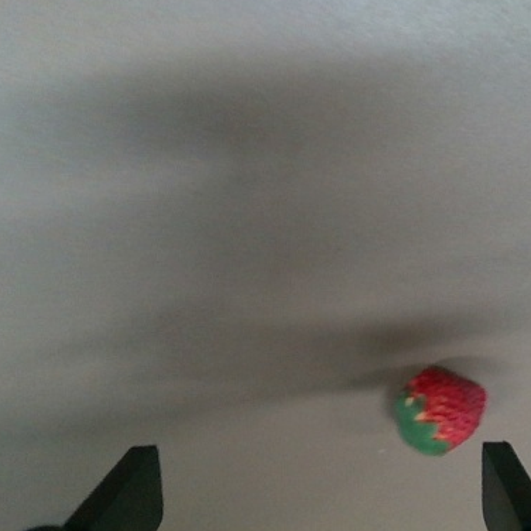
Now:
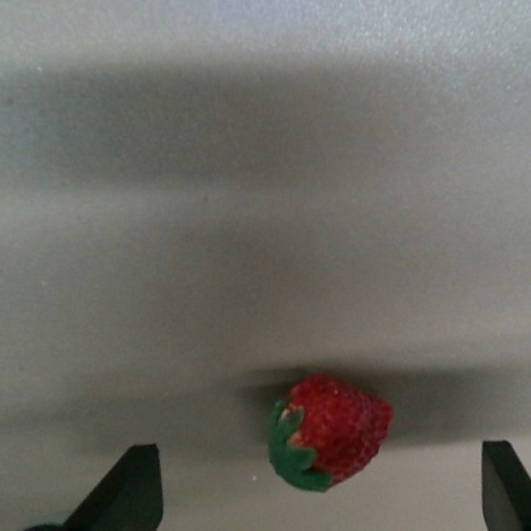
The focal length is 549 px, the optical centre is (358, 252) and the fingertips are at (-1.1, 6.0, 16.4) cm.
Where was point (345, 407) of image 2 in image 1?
[454, 393]
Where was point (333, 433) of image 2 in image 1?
[448, 411]
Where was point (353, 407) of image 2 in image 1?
[460, 392]
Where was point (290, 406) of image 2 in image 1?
[412, 394]
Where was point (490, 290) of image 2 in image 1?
out of view
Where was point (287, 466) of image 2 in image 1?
[414, 439]
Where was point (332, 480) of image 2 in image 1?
[449, 447]
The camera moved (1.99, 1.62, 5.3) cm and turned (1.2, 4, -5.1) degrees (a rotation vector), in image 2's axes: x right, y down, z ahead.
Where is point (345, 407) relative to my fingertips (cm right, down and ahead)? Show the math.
In image 1: (454, 393)
Lens distortion: small
Corrected for the turn = (454, 393) rotated by (-1.2, -4, 5.1) degrees = (402, 410)
Disparity in x = 402 − 345 = 57 px
Pixels from centre = 402 − 358 = 44 px
Depth = (focal length × move right − pixels from centre × move ahead) ÷ disparity = (549 × 1.99 − 44 × 5.3) ÷ 57 = (1092.51 − 233.2) ÷ 57 = 859.31 ÷ 57 = 15.1 cm
Right of the camera = (x − centre x) × depth ÷ focal length = (345 − 358) × 15.1 ÷ 549 = -0.4 cm
Down from the camera = (y − centre y) × depth ÷ focal length = (407 − 252) × 15.1 ÷ 549 = 4.3 cm
From the fingertips = (right, down, depth) − fingertips = (-0.4, 4.3, 15.1) − (-1.1, 6.0, 16.4) = (0.7, -1.7, -1.3) cm
Would closing now pinch that exact spot? no
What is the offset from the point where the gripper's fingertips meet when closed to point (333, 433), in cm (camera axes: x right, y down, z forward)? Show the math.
In image 1: (448, 411)
Lens distortion: small
Corrected for the turn = (448, 411) rotated by (-1.2, -4, 5.1) degrees = (395, 428)
Disparity in x = 395 − 333 = 62 px
Pixels from centre = 395 − 358 = 37 px
Depth = (focal length × move right − pixels from centre × move ahead) ÷ disparity = (549 × 1.99 − 37 × 5.3) ÷ 62 = (1092.51 − 196.1) ÷ 62 = 896.41 ÷ 62 = 14.5 cm
Right of the camera = (x − centre x) × depth ÷ focal length = (333 − 358) × 14.5 ÷ 549 = -0.7 cm
Down from the camera = (y − centre y) × depth ÷ focal length = (433 − 252) × 14.5 ÷ 549 = 4.8 cm
From the fingertips = (right, down, depth) − fingertips = (-0.7, 4.8, 14.5) − (-1.1, 6.0, 16.4) = (0.4, -1.2, -1.9) cm
Would closing now pinch that exact spot? maybe
